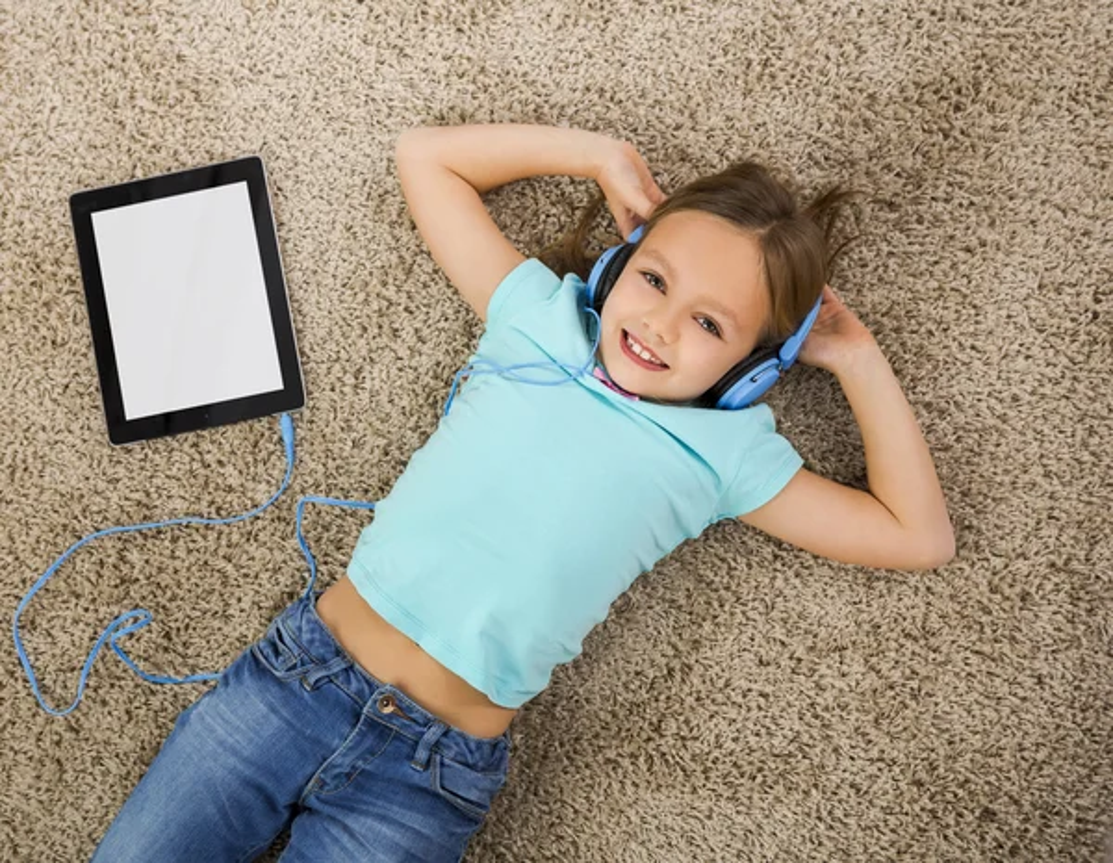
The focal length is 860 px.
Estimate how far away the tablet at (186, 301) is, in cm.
103.2
